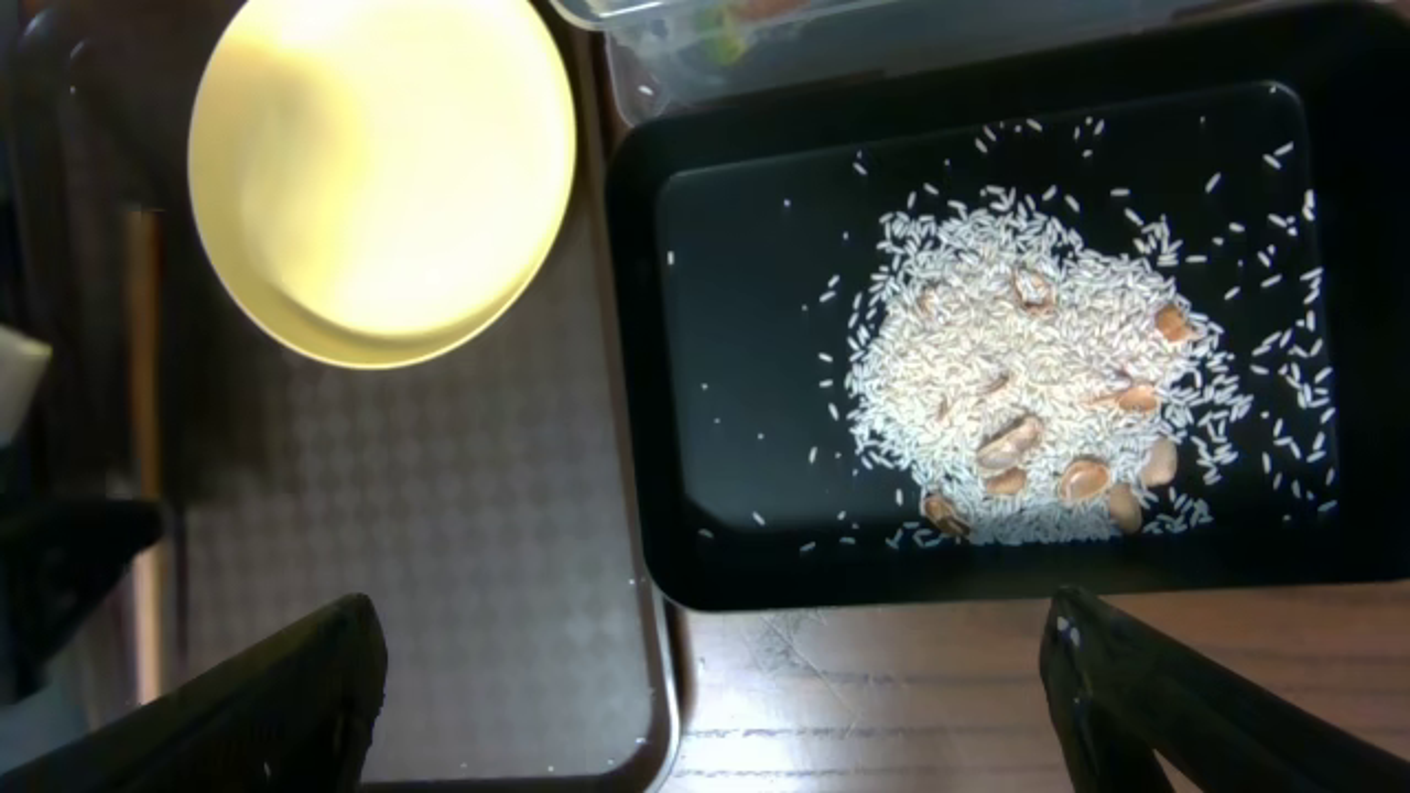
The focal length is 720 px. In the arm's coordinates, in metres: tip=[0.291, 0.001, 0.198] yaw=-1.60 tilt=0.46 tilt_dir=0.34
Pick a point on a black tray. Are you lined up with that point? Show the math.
Black tray: at (1318, 53)
Spot straight below the gripper: (787, 478)
Error right in the picture ≈ 0.182 m
Error up in the picture ≈ 0.152 m
Picture right, in the arm's axes = (cos(yaw), sin(yaw)) = (cos(-1.60), sin(-1.60)) = (-0.029, -1.000)
Picture up, in the arm's axes = (-sin(yaw), cos(yaw)) = (1.000, -0.029)
Move = error right × picture right + error up × picture up = 0.182 × (-0.029, -1.000) + 0.152 × (1.000, -0.029) = (0.147, -0.186) m
Goal = tip + move = (0.291, 0.001) + (0.147, -0.186) = (0.438, -0.185) m
Length of the move = √(0.147² + (-0.186)²) = 0.237 m
Lined up (within 0.02 m)? 0.237 ≥ 0.02, so no
